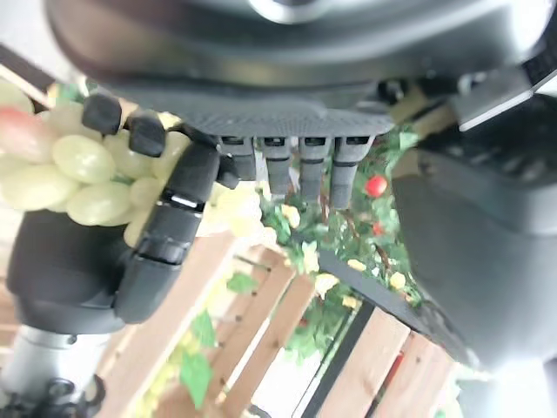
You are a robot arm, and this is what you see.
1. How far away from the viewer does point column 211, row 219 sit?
approximately 18.2 cm
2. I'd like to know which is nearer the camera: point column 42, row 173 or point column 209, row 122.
point column 209, row 122
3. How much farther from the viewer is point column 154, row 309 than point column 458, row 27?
approximately 11.2 cm
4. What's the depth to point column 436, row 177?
approximately 6.1 cm
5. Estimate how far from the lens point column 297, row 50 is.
approximately 4.4 cm
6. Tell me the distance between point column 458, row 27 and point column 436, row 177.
approximately 2.9 cm
